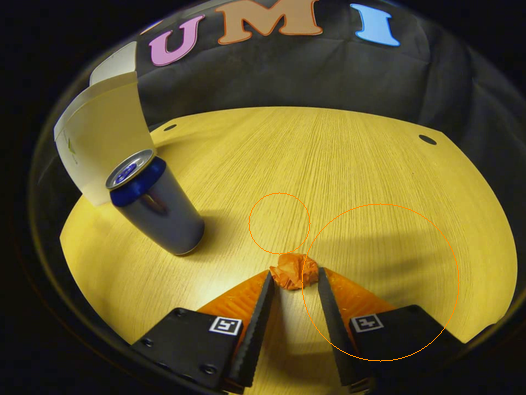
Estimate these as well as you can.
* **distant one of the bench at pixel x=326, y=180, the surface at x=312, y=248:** The bench at pixel x=326, y=180
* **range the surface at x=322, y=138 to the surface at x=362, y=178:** 14 cm
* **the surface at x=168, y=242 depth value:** 16 cm
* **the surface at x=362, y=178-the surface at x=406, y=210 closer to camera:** The surface at x=406, y=210
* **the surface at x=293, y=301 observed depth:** 12 cm
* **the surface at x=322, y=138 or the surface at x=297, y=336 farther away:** The surface at x=322, y=138
